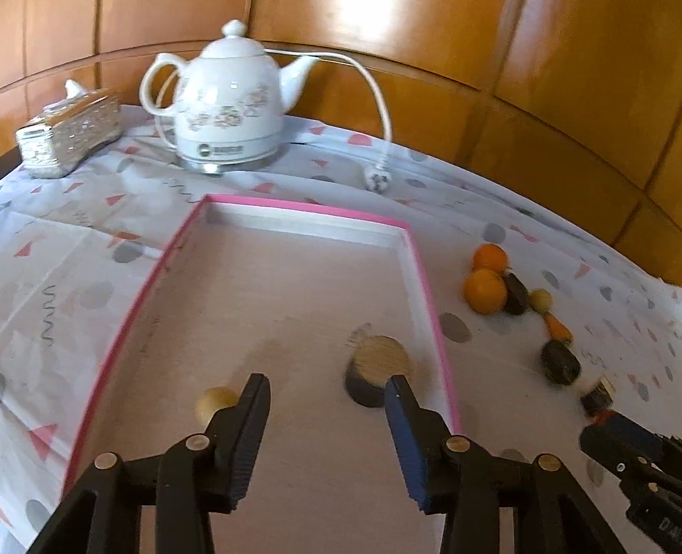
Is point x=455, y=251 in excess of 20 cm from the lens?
Yes

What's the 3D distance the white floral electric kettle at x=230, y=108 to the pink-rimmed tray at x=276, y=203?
14.8 cm

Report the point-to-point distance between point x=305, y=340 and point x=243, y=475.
13.4 cm

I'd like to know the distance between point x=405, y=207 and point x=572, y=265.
26.1 cm

